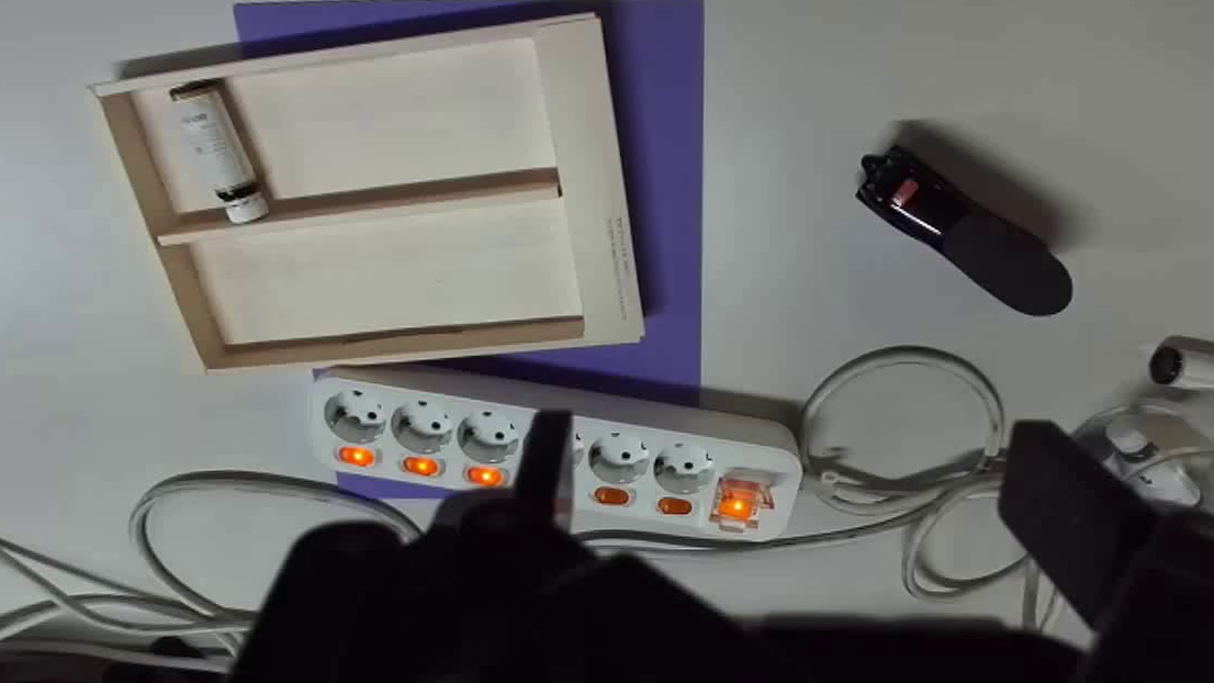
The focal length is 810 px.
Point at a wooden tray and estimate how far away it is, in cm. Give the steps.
Position in the image: (594, 172)
Edge pixels: (149, 238), (623, 176)
Apparent span = √((623 - 149)² + (238 - 176)²) = 478 px
Actual span ≈ 27.8 cm
Depth = focal length × actual span / apparent span = 810 × 27.8 / 478 = 47.1 cm
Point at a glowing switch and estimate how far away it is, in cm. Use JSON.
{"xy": [737, 504], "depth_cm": 52.3}
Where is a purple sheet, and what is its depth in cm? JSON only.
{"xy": [671, 172], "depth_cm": 46.6}
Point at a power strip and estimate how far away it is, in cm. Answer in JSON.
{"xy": [650, 480], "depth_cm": 51.8}
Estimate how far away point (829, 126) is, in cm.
45.2
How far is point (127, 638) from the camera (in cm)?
64.7
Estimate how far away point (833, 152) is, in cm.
45.8
